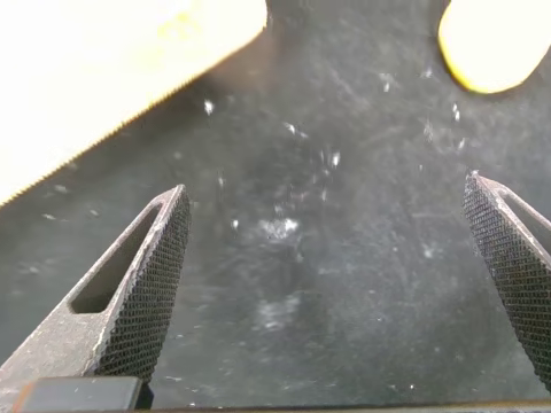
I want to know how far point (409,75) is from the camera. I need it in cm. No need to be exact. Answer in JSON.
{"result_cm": 27}
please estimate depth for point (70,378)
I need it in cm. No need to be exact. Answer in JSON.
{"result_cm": 6}
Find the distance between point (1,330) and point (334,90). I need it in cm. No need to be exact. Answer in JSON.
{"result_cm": 25}
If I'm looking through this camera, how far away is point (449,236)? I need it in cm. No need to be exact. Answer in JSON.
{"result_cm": 24}
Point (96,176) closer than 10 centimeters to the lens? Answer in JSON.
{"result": false}
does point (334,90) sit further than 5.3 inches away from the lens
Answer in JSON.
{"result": true}
